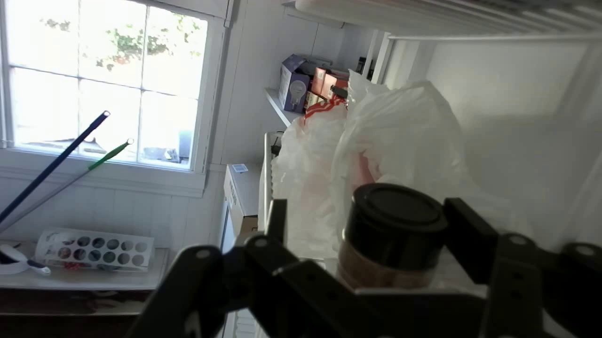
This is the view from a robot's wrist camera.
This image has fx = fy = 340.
**Question:** Need depth of the surface at column 503, row 309 from the camera. [m] Roughly is fine.
**Answer:** 0.08

**Question:** Please tell me the depth of the surface at column 411, row 71 as seen from the camera. [m] Roughly is fine.
**Answer:** 0.31

**Question:** Between the surface at column 503, row 309 and the surface at column 222, row 181, what's the distance (m)? Roughly is fine.
**Answer:** 1.58

**Question:** please estimate depth for the surface at column 535, row 259
[m] Roughly is fine.
**Answer:** 0.11

**Question:** is the surface at column 283, row 200 closer than 0.3 m to the camera
(yes/no)
**Answer:** yes

